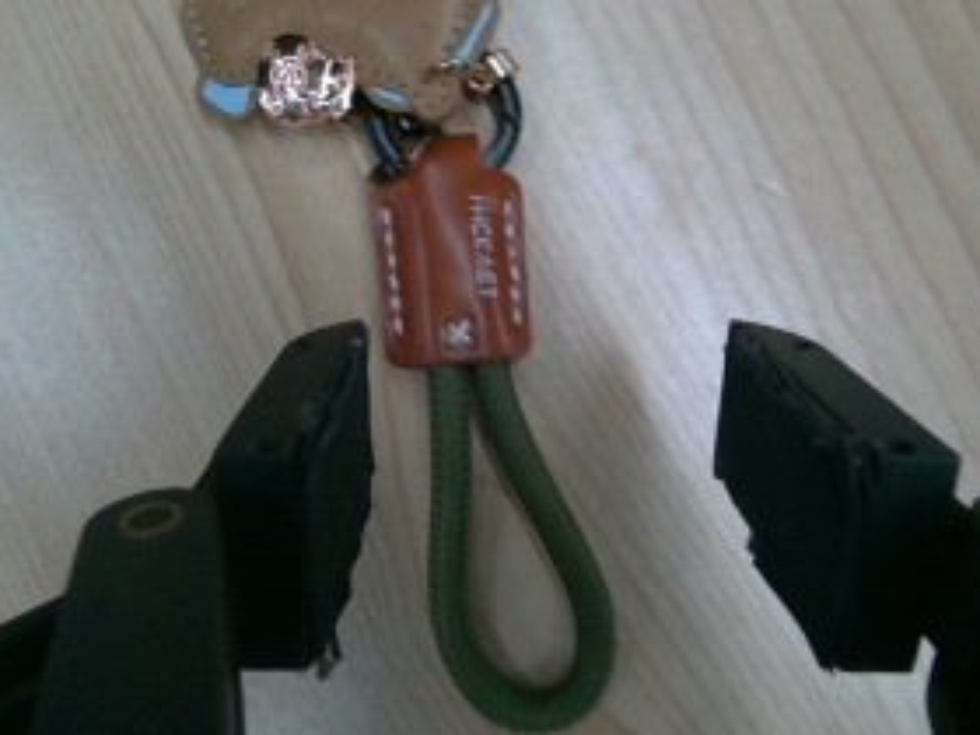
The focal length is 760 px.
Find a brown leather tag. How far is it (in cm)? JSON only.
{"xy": [449, 204], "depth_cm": 12.6}
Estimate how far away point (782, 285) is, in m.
0.14
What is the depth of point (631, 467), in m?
0.14
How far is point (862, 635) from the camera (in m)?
0.07
